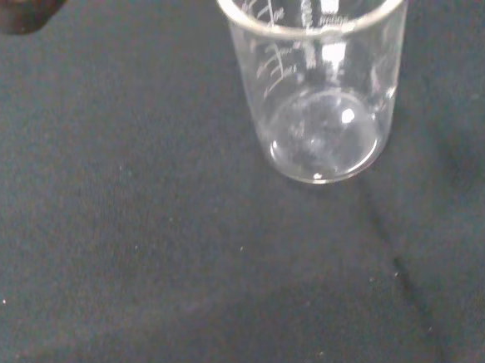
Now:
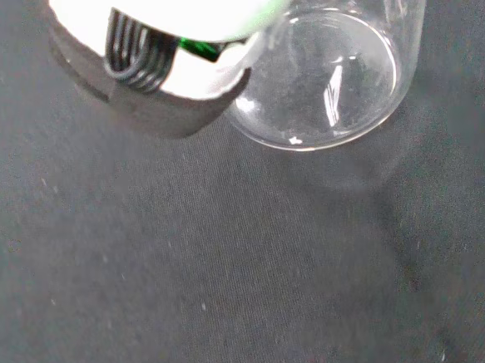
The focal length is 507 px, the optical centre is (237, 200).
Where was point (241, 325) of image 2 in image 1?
[266, 261]
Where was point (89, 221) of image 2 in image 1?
[157, 195]
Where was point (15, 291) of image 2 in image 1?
[108, 242]
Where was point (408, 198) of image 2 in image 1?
[375, 180]
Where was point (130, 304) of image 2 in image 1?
[190, 249]
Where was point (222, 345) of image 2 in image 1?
[254, 274]
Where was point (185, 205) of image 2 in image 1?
[224, 184]
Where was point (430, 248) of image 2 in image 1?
[388, 212]
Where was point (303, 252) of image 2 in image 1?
[306, 215]
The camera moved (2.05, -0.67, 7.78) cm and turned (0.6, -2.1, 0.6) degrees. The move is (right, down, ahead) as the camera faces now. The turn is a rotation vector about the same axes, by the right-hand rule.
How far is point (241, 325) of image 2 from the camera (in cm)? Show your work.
Match in image 1: (266, 261)
Lens distortion: small
Without the rotation = (266, 261) rotated by (-0.6, 2.1, -0.6) degrees = (285, 266)
Parallax in y = 266 - 325 = -59 px
Pixels from centre = 266 - 200 = 66 px
Depth = (focal length * move down - pixels from centre * move ahead) / parallax = (507 * (-0.67) - 66 * 7.78) / (-59) = (-339.69 - 513.48) / (-59) = -853.17 / (-59) = 14.5 cm
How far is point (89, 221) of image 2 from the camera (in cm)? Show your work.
Match in image 1: (157, 195)
Lens distortion: small
Without the rotation = (157, 195) rotated by (-0.6, 2.1, -0.6) degrees = (176, 201)
Parallax in x = 176 - 89 = 87 px
Pixels from centre = 176 - 237 = -61 px
Depth = (focal length * move right - pixels from centre * move ahead) / parallax = (507 * 2.05 - (-61) * 7.78) / 87 = (1039.35 - (-474.58)) / 87 = 1513.93 / 87 = 17.4 cm
